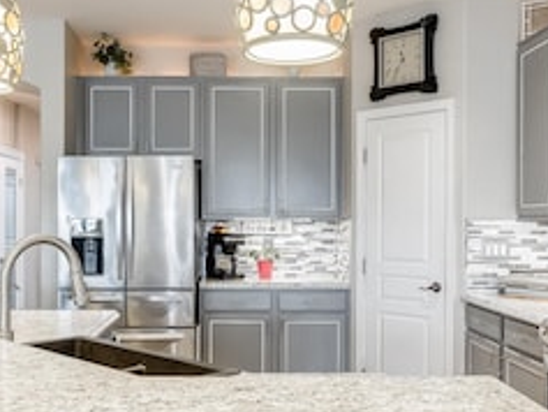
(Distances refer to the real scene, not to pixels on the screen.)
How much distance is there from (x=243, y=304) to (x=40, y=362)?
3152 mm

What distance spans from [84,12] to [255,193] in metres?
1.64

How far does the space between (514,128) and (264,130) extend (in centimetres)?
167

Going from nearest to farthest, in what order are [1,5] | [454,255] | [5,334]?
[1,5]
[5,334]
[454,255]

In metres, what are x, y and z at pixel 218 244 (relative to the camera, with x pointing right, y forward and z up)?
(-0.42, 5.05, -0.29)

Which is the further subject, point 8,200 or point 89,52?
point 8,200

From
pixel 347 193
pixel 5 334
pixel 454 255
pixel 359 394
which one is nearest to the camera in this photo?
pixel 359 394

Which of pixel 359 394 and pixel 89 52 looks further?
pixel 89 52

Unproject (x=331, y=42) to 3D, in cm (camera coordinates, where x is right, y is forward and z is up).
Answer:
(11, 132, 31)

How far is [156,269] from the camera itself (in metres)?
4.36

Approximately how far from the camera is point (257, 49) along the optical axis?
1.37 m

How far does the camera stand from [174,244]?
173 inches

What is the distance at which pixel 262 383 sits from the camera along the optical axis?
1.27 meters

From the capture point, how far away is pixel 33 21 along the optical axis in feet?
14.5

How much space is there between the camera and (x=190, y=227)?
442cm

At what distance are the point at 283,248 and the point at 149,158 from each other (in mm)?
1293

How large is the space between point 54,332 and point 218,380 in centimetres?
123

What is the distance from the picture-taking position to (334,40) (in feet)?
4.27

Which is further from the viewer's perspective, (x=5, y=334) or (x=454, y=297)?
(x=454, y=297)

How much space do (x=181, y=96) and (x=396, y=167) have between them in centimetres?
158

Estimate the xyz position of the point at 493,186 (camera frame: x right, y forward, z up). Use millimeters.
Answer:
(1243, 3968, 106)

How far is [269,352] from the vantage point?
15.0 ft

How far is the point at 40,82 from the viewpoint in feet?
14.6
